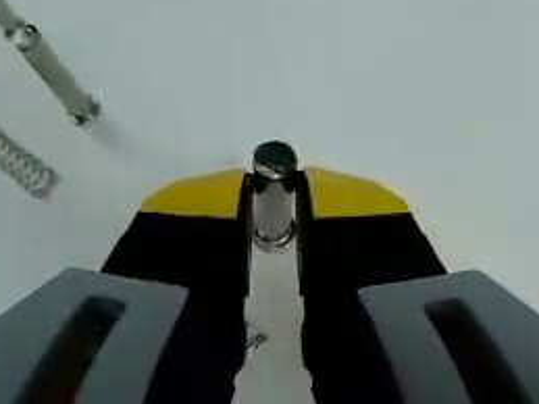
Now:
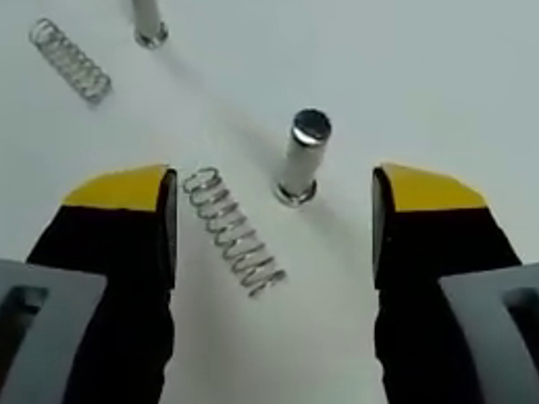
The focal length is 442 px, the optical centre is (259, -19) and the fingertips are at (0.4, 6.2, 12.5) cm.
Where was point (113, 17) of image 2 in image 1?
[47, 102]
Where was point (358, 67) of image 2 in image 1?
[307, 84]
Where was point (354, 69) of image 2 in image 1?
[301, 85]
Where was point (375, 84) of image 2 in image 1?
[329, 96]
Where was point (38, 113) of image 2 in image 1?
out of view
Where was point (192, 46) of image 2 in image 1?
[127, 112]
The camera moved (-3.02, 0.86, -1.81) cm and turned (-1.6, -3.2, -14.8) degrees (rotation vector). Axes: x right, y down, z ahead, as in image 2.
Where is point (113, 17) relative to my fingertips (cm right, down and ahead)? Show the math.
Match in image 1: (47, 102)
Lens distortion: too large to triangulate
Depth ~ 22.0 cm
Right of the camera ~ -7.6 cm
Down from the camera ~ 1.9 cm
Offset = (right, down, depth) - fingertips = (-7.6, 1.9, 22.0) - (0.4, 6.2, 12.5) = (-8.0, -4.3, 9.5) cm
Between the fingers? no
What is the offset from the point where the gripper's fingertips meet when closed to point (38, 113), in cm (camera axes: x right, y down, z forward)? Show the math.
Match in image 1: out of view, so can't triangulate
Depth ~ 17.7 cm
Right of the camera ~ -10.1 cm
Down from the camera ~ 6.0 cm
Offset = (right, down, depth) - fingertips = (-10.1, 6.0, 17.7) - (0.4, 6.2, 12.5) = (-10.5, -0.2, 5.2) cm
Between the fingers? no
